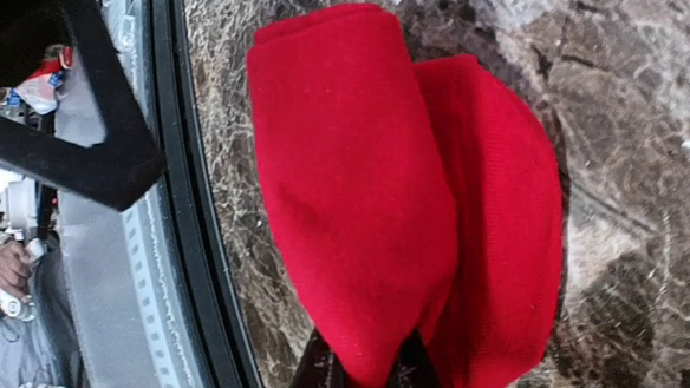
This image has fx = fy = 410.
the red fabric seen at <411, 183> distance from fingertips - 0.036 m
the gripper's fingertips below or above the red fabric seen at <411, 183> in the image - below
